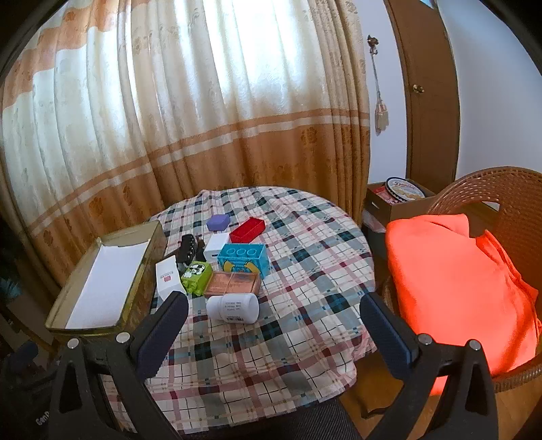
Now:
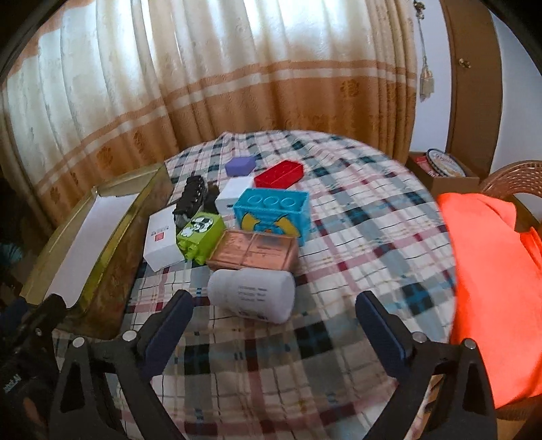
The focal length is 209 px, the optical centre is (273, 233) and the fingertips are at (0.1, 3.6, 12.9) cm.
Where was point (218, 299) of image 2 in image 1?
[213, 313]
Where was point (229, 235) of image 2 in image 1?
[216, 275]
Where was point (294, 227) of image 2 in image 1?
[256, 267]
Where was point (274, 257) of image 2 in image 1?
[245, 286]
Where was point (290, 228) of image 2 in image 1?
[254, 268]
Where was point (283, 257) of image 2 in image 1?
[250, 286]
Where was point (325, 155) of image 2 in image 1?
[282, 209]
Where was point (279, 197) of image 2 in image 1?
[246, 248]
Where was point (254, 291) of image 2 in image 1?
[234, 304]
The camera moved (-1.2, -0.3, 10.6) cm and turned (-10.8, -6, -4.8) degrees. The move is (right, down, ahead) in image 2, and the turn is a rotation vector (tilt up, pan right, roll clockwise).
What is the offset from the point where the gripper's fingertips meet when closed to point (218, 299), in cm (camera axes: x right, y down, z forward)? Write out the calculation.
In image 1: (213, 313)
Lens distortion: too large to triangulate
Depth by eye ≈ 13.7 cm
Right of the camera ≈ -3.8 cm
Down from the camera ≈ 4.6 cm
From the fingertips = (right, down, depth) - fingertips = (-3.8, 4.6, 13.7) - (0.1, 3.6, 12.9) = (-3.9, 1.0, 0.8) cm
Would the fingertips close on that exact spot? maybe
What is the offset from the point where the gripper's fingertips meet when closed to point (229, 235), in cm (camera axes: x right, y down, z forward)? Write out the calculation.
In image 1: (216, 275)
Lens distortion: small
Without the rotation = (216, 275) rotated by (10.8, 6, 4.8) degrees = (238, 231)
Disparity in x = 238 - 229 = 9 px, too small to triangulate
Depth by eye ≈ 19.2 cm
Right of the camera = (x - centre x) * depth / focal length = (229 - 273) * 19.2 / 209 = -4.0 cm
Down from the camera = (y - centre y) * depth / focal length = (235 - 233) * 19.2 / 209 = 0.2 cm
From the fingertips = (right, down, depth) - fingertips = (-4.0, 0.2, 19.2) - (0.1, 3.6, 12.9) = (-4.1, -3.4, 6.3) cm
Would the fingertips close on that exact spot? no
